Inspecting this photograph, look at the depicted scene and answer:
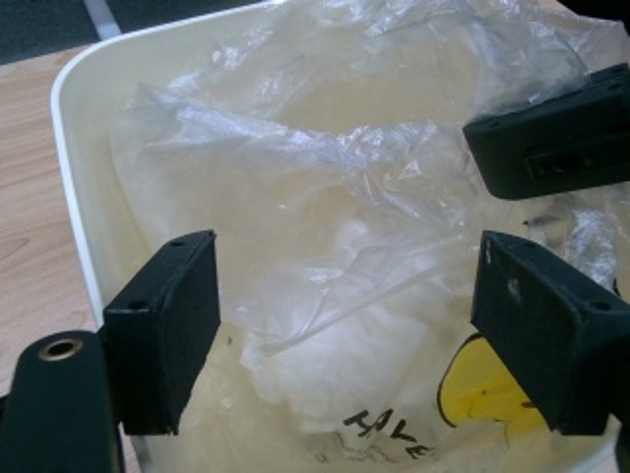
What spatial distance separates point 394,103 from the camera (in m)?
0.163

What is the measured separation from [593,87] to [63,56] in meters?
0.380

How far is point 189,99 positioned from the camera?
5.69 inches

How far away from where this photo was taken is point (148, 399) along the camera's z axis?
0.073m

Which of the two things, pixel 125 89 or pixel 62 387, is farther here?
pixel 125 89

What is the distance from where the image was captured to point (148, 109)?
0.134 metres

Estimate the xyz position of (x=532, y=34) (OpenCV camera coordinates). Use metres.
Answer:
(0.063, -0.059, 0.125)

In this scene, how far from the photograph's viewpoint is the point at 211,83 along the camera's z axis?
0.497 feet

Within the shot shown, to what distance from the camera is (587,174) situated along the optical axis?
96 mm

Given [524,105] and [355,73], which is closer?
[524,105]

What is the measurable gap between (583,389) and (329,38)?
0.463 ft

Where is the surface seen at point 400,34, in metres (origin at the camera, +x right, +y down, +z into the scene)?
(0.030, -0.070, 0.149)

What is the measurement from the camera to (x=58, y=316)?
0.228m

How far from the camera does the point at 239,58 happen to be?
6.07 inches

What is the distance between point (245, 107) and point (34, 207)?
7.27 inches

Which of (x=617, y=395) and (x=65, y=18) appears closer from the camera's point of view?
(x=617, y=395)

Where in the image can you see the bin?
[75, 168]
